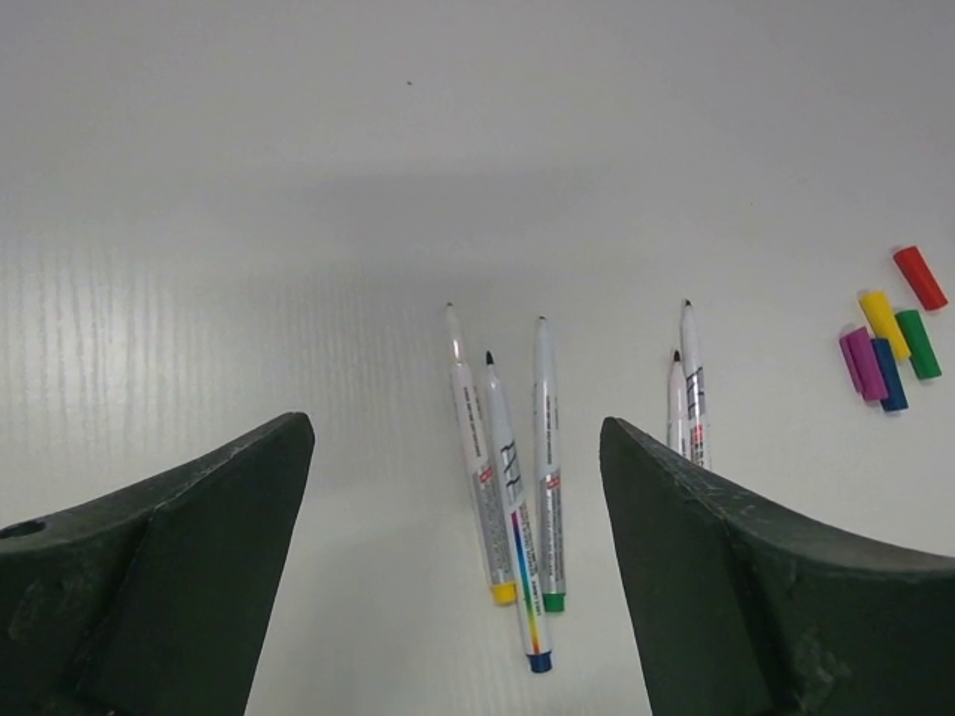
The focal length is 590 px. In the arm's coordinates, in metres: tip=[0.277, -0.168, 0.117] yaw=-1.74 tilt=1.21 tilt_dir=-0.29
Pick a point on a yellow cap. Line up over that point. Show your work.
Yellow cap: pixel (876, 309)
Spot straight below the gripper: (407, 480)
Offset right in the picture ≈ 0.267 m
Offset up in the picture ≈ 0.106 m
Picture right, in the arm's axes = (cos(yaw), sin(yaw)) = (cos(-1.74), sin(-1.74)) = (-0.168, -0.986)
Picture up, in the arm's axes = (-sin(yaw), cos(yaw)) = (0.986, -0.168)
Move = offset right × picture right + offset up × picture up = 0.267 × (-0.168, -0.986) + 0.106 × (0.986, -0.168) = (0.060, -0.281) m
Target = tip + move = (0.277, -0.168) + (0.060, -0.281) = (0.337, -0.449) m
Length of the move = √(0.060² + (-0.281)²) = 0.287 m
Lined up already (within 0.02 m)? 0.287 ≥ 0.02, so no
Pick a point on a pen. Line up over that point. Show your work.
Pen: pixel (534, 637)
Spot straight below the gripper: (407, 480)
Offset right in the picture ≈ 0.054 m
Offset up in the picture ≈ -0.062 m
Picture right, in the arm's axes = (cos(yaw), sin(yaw)) = (cos(-1.74), sin(-1.74)) = (-0.168, -0.986)
Picture up, in the arm's axes = (-sin(yaw), cos(yaw)) = (0.986, -0.168)
Move = offset right × picture right + offset up × picture up = 0.054 × (-0.168, -0.986) + (-0.062) × (0.986, -0.168) = (-0.070, -0.043) m
Target = tip + move = (0.277, -0.168) + (-0.070, -0.043) = (0.207, -0.211) m
Length of the move = √((-0.070)² + (-0.043)²) = 0.082 m
Lined up already (within 0.02 m)? 0.082 ≥ 0.02, so no
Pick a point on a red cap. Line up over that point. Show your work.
Red cap: pixel (916, 272)
Spot straight below the gripper: (407, 480)
Offset right in the picture ≈ 0.303 m
Offset up in the picture ≈ 0.134 m
Picture right, in the arm's axes = (cos(yaw), sin(yaw)) = (cos(-1.74), sin(-1.74)) = (-0.168, -0.986)
Picture up, in the arm's axes = (-sin(yaw), cos(yaw)) = (0.986, -0.168)
Move = offset right × picture right + offset up × picture up = 0.303 × (-0.168, -0.986) + 0.134 × (0.986, -0.168) = (0.081, -0.321) m
Target = tip + move = (0.277, -0.168) + (0.081, -0.321) = (0.358, -0.489) m
Length of the move = √(0.081² + (-0.321)²) = 0.331 m
Lined up already (within 0.02 m)? 0.331 ≥ 0.02, so no
